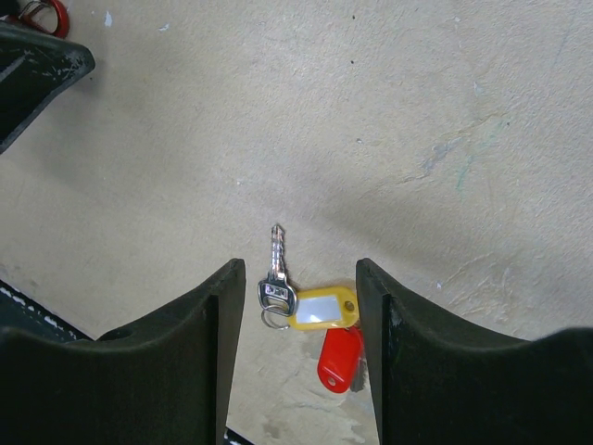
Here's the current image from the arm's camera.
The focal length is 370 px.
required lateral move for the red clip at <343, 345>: right
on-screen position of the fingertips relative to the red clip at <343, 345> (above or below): above
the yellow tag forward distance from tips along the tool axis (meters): 0.007
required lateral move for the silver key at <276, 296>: left
